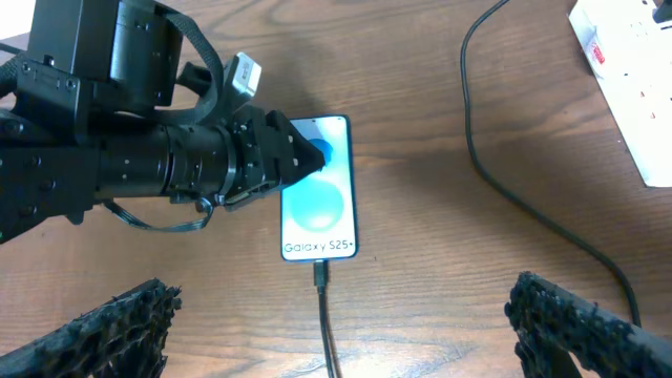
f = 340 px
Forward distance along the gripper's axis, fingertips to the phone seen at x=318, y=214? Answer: 23.3 cm.
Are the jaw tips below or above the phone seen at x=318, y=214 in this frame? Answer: Below.
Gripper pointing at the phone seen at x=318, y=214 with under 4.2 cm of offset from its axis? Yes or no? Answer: No.
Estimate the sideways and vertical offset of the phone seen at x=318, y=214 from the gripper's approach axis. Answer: 1.6 cm to the left, then 9.9 cm down.
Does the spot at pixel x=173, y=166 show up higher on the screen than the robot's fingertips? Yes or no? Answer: Yes.
